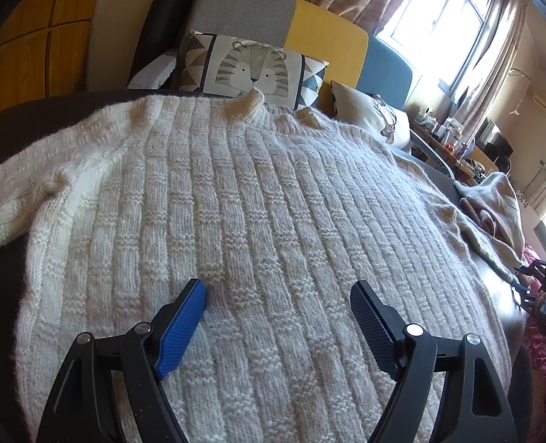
Q1. How far would I have to move to get from pixel [162, 347] to pixel [399, 104] in a straight line?
a. 66.4 cm b. 133.1 cm
A1. b.

Q2. Pixel [399, 104] is further than pixel [101, 216] by how much?
a. 55.6 cm b. 84.4 cm
A2. b.

Q3. Estimate the camera's range to pixel [187, 289].
a. 3.3 cm b. 5.6 cm c. 1.9 cm d. 9.6 cm
A3. d.

